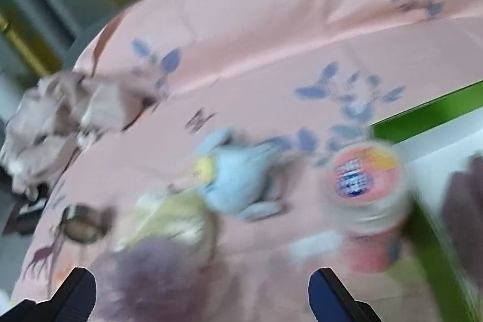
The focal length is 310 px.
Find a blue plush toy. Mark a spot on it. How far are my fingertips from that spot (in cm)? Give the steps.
Where the fingertips would meet: pixel (205, 271), depth ~ 12.9 cm
Blue plush toy: pixel (239, 181), depth ~ 26.3 cm
Forward = object depth - fingertip depth = 26.3 - 12.9 = 13.4 cm
Right of the fingertips ~ 3.1 cm
Down from the fingertips ~ -4.2 cm
Total distance = sqrt(forward**2 + right**2 + down**2) = sqrt(13.4**2 + 3.1**2 + (-4.2)**2) = 14.4 cm
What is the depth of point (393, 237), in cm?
18.5
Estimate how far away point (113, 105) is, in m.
0.580
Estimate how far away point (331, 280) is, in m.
0.096
